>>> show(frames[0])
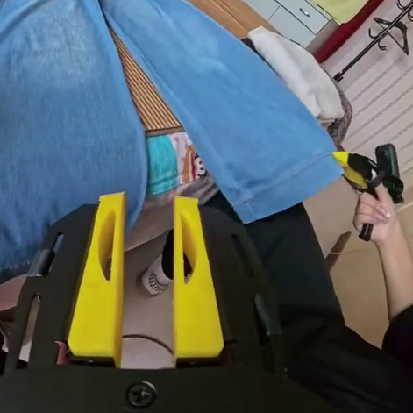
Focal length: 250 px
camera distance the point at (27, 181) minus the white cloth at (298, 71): -19.4 inches
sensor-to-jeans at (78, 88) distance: 12.4 inches
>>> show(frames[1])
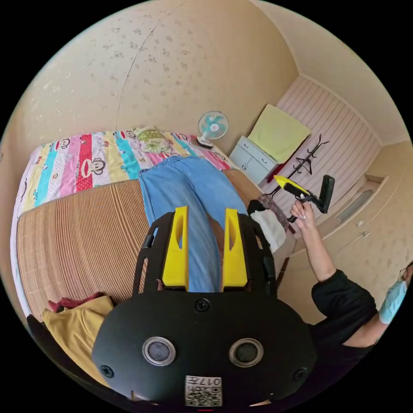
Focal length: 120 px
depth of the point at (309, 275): 44.1 inches
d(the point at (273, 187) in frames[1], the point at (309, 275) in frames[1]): 80.5 inches
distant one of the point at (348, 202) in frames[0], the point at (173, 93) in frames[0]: The point at (348, 202) in frames[0]
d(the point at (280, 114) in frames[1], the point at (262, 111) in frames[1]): 16.2 inches
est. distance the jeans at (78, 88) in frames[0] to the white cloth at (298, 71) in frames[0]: 27.4 inches
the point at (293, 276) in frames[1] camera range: 54.9 inches
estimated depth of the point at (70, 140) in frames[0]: 10.9 inches
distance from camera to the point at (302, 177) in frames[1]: 83.8 inches
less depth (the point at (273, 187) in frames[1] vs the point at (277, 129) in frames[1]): The point at (277, 129) in frames[1]
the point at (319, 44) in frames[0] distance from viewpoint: 80.2 inches
